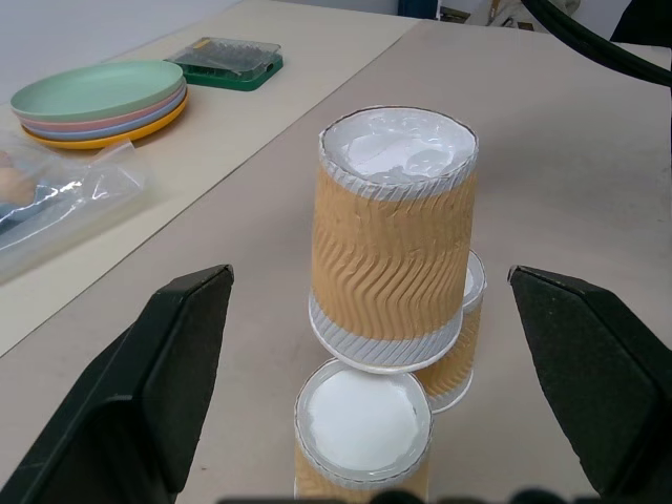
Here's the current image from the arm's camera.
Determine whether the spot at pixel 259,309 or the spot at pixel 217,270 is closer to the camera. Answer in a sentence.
The spot at pixel 217,270 is closer to the camera.

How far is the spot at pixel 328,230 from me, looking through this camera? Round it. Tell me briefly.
About 14 centimeters from the camera.

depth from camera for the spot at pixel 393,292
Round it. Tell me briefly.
Maybe 14 centimeters.

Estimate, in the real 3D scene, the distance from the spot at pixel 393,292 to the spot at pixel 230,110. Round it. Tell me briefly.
Roughly 45 centimeters.

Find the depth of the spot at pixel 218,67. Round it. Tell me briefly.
56 centimeters or so.

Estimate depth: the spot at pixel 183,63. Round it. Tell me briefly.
Roughly 58 centimeters from the viewpoint.

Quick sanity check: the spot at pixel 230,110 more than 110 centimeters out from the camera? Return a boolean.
false

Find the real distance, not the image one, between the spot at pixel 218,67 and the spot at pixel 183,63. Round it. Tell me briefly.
approx 6 centimeters

